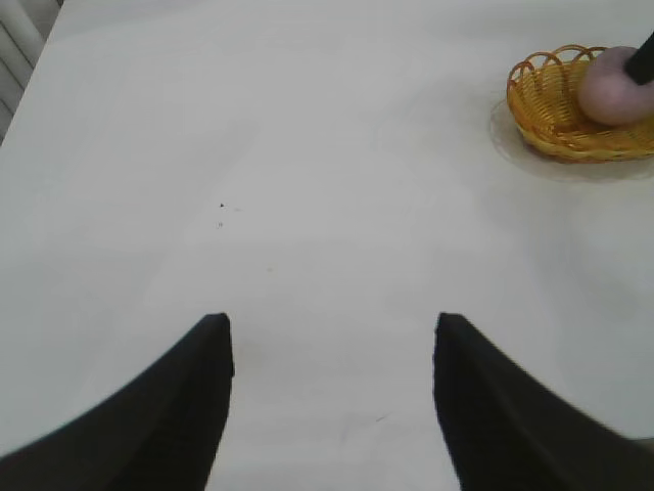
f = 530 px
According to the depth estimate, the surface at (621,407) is 305 millimeters from the camera.
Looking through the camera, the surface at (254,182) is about 416 millimeters away.
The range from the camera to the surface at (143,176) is 423 millimeters.
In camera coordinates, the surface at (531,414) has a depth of 79 millimeters.
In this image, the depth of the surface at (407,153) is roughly 432 millimeters.
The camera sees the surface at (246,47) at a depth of 528 millimeters.
